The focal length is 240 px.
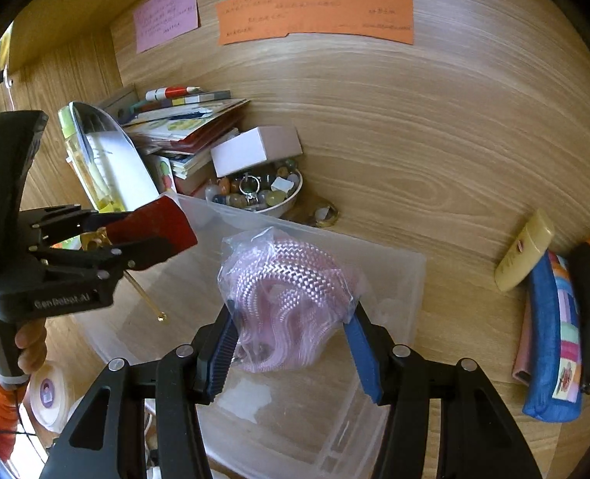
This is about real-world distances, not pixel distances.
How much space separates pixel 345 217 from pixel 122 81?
0.47 metres

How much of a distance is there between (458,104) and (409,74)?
0.171ft

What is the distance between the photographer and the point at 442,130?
179mm

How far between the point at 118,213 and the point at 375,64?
264 millimetres

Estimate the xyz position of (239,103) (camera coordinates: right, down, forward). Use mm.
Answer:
(-63, -158, 239)

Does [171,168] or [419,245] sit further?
[419,245]

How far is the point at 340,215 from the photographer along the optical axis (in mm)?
293

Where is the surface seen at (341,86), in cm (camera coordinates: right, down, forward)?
(4.5, -15.0, 19.7)

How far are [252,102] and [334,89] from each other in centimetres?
10.3

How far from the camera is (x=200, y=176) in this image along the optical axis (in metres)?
0.24

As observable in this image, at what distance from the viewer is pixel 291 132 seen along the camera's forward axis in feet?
0.80

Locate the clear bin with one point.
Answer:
(391, 260)

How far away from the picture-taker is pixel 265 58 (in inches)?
7.97

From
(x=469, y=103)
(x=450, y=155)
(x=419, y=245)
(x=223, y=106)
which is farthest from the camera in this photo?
(x=419, y=245)

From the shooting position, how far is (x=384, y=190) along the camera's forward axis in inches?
9.97

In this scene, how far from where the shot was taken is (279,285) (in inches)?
3.82

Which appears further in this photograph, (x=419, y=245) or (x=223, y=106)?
(x=419, y=245)

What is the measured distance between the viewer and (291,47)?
0.603 ft
